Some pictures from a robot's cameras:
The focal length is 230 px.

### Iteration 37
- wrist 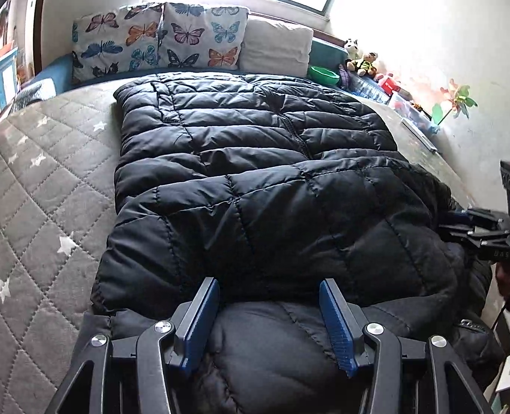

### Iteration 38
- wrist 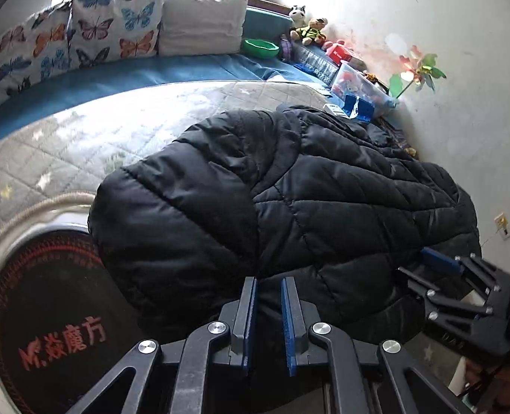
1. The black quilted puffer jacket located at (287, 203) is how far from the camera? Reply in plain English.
Maybe 6.4 inches.
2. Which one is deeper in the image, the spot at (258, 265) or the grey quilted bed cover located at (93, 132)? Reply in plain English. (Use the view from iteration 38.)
The grey quilted bed cover located at (93, 132) lies farther out.
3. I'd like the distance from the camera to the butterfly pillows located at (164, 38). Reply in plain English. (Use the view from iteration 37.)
Its depth is about 44.1 inches.
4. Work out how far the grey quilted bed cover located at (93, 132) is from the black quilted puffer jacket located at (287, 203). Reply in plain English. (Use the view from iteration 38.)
12.8 inches or so.
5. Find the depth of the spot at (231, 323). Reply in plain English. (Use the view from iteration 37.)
4.6 inches from the camera.
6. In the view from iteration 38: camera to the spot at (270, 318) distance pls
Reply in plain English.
Depth: 4.7 inches.
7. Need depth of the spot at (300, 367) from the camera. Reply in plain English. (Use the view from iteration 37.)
Roughly 3.6 inches from the viewpoint.
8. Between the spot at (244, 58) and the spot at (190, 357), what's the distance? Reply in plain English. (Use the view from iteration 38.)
60.8 inches or so.
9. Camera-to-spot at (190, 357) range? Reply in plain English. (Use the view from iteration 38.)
2.3 inches or so.
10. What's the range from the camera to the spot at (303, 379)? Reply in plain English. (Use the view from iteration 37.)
Depth: 3.4 inches.
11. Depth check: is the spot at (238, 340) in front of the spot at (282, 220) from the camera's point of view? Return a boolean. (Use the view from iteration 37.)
True
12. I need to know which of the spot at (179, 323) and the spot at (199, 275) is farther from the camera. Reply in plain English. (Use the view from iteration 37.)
My answer is the spot at (199, 275).
